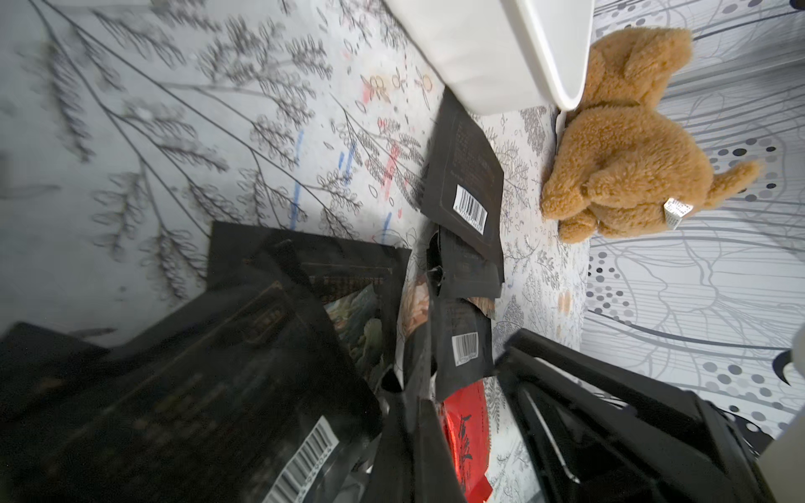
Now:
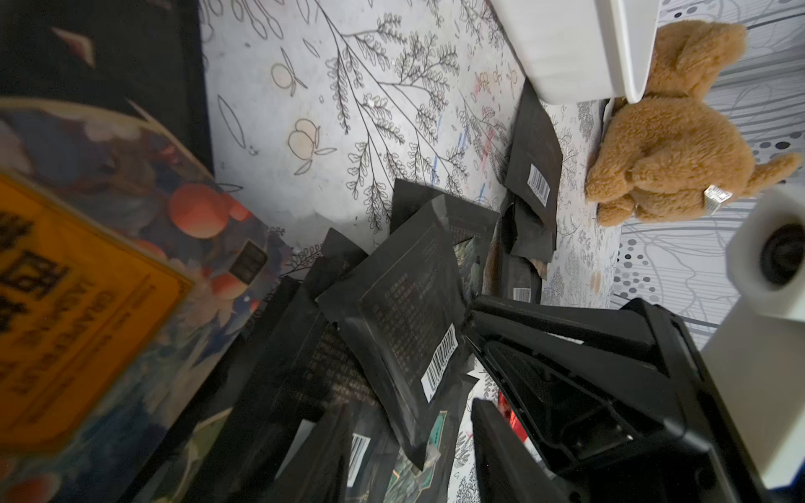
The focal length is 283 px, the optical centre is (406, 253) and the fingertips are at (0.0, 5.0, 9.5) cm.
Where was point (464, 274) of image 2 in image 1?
[350, 339]
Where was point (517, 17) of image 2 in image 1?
[410, 10]
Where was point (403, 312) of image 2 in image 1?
[188, 439]
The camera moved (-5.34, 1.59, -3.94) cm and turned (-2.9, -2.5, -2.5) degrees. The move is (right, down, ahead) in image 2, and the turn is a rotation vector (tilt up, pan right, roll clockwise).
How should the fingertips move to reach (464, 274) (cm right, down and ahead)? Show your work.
Match in image 1: (350, 339)
Lens distortion: small
With the camera's turn undone = (350, 339) rotated by (2.9, 2.5, 2.5) degrees = (360, 321)
Disparity in x = 360 - 464 = -104 px
Pixels from centre = 360 - 406 = -46 px
Depth = (focal length · move right - pixels from centre · move ahead) / disparity = (283 · (-5.34) - (-46) · (-3.94)) / (-104) = (-1511.22 - 181.24) / (-104) = -1692.46 / (-104) = 16.3 cm
Right of the camera = (x - centre x) · depth / focal length = (464 - 406) · 16.3 / 283 = 3.3 cm
Down from the camera = (y - centre y) · depth / focal length = (274 - 253) · 16.3 / 283 = 1.2 cm
From the fingertips = (right, down, depth) - fingertips = (3.3, 1.2, 16.3) - (0.0, 5.0, 9.5) = (3.3, -3.8, 6.8) cm
Between the fingers? no
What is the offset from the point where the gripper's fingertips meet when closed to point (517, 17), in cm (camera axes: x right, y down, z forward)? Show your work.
Match in image 1: (410, 10)
Lens distortion: small
With the camera's turn undone = (410, 10) rotated by (2.9, 2.5, 2.5) degrees = (434, -16)
Disparity in x = 434 - 517 = -83 px
Pixels from centre = 434 - 406 = 28 px
Depth = (focal length · move right - pixels from centre · move ahead) / disparity = (283 · (-5.34) - 28 · (-3.94)) / (-83) = (-1511.22 - (-110.32)) / (-83) = -1400.9 / (-83) = 16.9 cm
Right of the camera ≈ 6.6 cm
Down from the camera ≈ -13.2 cm
From the fingertips = (right, down, depth) - fingertips = (6.6, -13.2, 16.9) - (0.0, 5.0, 9.5) = (6.6, -18.2, 7.4) cm
Between the fingers? no
